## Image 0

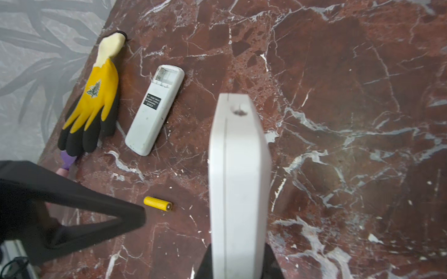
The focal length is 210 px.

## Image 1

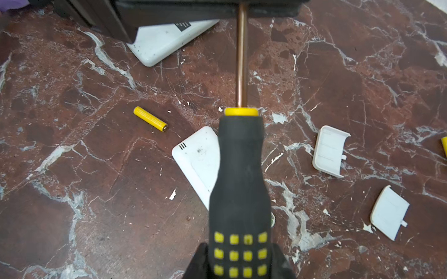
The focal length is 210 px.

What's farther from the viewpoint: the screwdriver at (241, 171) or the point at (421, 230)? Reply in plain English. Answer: The point at (421, 230) is the more distant one.
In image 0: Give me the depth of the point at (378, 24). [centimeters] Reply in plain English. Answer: The camera is 19.0 centimeters from the point at (378, 24).
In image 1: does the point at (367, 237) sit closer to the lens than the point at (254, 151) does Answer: no
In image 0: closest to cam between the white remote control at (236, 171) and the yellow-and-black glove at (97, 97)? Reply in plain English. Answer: The white remote control is nearer the lens.
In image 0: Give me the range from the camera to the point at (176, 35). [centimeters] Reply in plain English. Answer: Roughly 36.8 centimeters.
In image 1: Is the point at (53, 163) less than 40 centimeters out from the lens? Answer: yes
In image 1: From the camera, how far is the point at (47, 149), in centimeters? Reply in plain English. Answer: Its depth is about 25.2 centimeters.
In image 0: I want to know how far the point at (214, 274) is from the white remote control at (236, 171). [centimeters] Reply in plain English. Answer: 3.4 centimeters or so.
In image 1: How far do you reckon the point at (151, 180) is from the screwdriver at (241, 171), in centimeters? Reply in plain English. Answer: About 19.1 centimeters apart.
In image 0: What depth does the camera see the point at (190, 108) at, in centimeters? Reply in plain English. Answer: The camera is 30.0 centimeters from the point at (190, 108).
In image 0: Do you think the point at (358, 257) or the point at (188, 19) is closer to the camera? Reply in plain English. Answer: It's the point at (358, 257).
